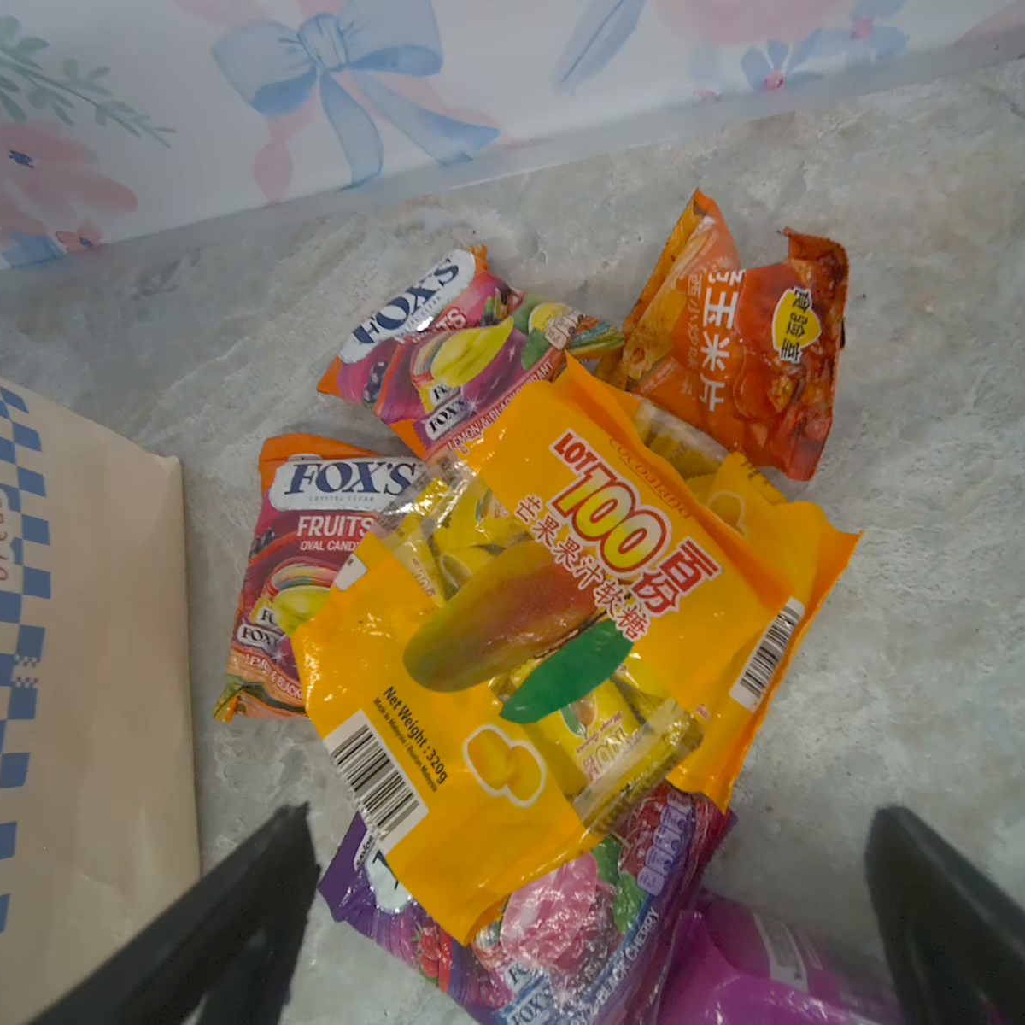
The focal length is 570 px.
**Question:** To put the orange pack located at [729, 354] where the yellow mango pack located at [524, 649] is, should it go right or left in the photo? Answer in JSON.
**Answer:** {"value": "left"}

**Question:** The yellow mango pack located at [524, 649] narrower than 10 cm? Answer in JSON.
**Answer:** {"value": false}

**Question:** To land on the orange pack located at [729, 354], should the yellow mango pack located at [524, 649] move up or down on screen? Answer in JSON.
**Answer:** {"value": "up"}

